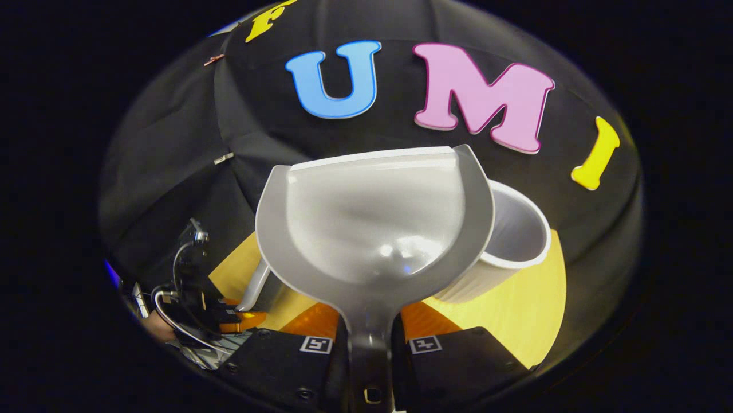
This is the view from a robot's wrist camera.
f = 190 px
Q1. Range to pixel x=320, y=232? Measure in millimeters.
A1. Roughly 166mm from the viewpoint.

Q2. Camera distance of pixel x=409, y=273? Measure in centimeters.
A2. 14.1cm, roughly.

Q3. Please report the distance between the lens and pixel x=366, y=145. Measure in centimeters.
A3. Depth: 58.9cm.

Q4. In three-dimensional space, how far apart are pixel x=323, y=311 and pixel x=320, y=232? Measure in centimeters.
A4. roughly 8.5cm

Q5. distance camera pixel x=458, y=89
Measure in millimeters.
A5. Close to 308mm.

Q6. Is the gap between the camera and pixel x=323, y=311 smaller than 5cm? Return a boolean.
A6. False

